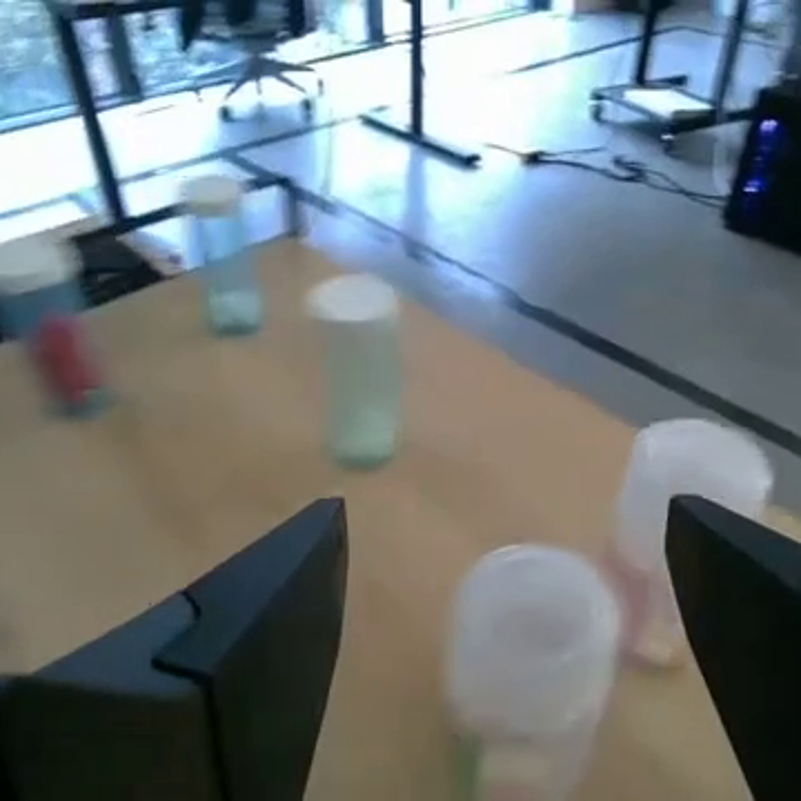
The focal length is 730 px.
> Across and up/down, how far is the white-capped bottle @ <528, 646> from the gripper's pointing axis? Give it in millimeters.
3 to the right and 33 down
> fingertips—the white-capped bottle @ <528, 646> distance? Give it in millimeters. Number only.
36
